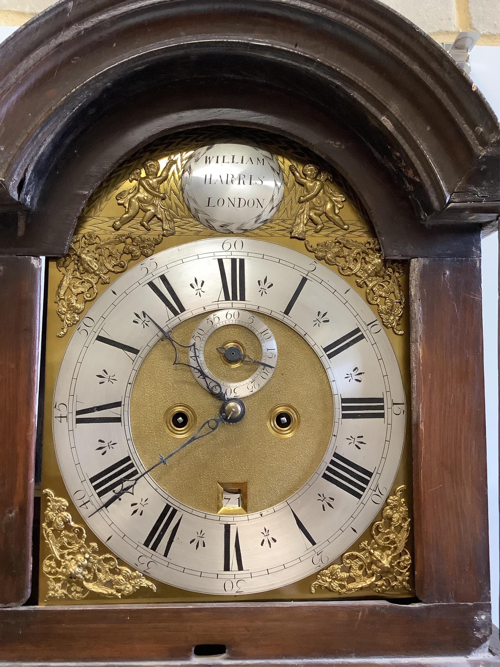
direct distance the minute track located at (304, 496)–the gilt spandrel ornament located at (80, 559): 186 millimetres.
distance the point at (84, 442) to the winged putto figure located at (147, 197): 208 millimetres.
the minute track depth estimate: 721 millimetres.
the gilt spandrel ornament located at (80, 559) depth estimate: 707 millimetres.
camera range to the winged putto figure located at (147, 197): 738 millimetres.
